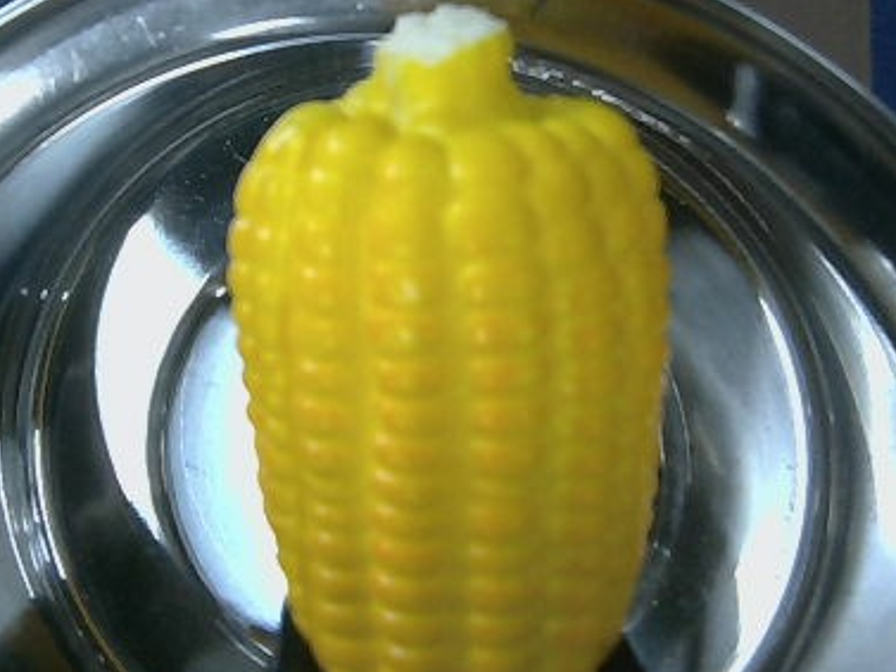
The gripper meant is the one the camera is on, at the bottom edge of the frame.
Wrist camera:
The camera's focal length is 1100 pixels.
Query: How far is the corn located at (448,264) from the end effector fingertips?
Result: 7.1cm.
